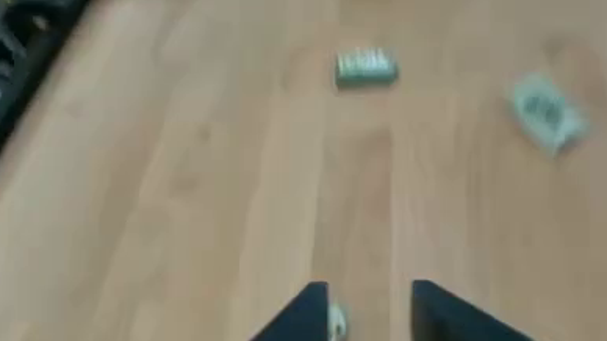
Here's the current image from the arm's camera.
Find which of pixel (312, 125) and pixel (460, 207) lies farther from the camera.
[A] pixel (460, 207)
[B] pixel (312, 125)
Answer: [B]
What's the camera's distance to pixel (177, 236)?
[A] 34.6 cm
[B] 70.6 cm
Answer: [A]
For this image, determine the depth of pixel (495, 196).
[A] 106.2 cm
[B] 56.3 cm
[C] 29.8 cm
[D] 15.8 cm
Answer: [C]
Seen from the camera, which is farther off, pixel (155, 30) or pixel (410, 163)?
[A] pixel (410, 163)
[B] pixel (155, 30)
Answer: [B]
